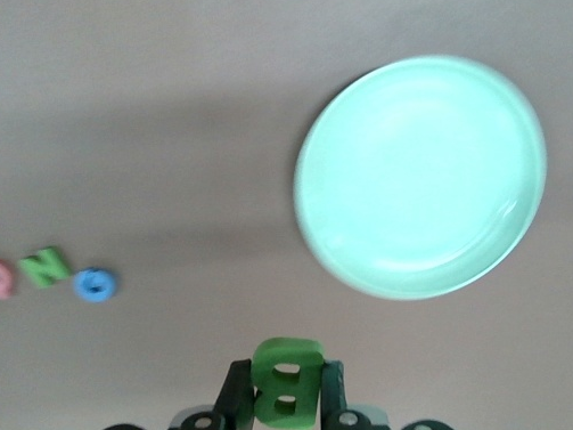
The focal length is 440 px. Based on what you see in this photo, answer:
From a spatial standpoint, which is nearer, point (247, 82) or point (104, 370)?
point (247, 82)

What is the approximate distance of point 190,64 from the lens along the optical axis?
13.58 inches

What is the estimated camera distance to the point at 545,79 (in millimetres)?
339

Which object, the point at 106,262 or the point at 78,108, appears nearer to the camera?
the point at 78,108

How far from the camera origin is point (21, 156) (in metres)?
0.372

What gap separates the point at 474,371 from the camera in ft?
1.415

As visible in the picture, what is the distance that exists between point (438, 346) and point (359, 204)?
0.170m

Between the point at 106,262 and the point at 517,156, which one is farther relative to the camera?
the point at 106,262

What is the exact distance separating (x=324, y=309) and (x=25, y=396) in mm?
314

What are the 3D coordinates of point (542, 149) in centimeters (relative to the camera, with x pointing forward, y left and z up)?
(34.4, -20.8, 5.3)

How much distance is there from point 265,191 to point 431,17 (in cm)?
18.7

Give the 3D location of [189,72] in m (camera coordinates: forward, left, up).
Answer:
(0.347, 0.074, 0.110)

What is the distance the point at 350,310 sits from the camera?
412 mm

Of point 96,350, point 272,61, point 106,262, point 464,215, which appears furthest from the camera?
point 96,350

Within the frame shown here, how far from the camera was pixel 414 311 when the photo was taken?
1.348 feet

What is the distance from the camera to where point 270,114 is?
356 millimetres

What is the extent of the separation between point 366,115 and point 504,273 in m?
0.197

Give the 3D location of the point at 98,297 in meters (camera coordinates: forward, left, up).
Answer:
(0.404, 0.168, -0.074)

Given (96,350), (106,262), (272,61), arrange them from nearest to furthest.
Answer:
(272,61), (106,262), (96,350)

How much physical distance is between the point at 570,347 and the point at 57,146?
508 mm

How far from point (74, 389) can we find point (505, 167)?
45.8cm

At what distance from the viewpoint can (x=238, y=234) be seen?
389mm

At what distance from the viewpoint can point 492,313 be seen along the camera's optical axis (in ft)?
1.342
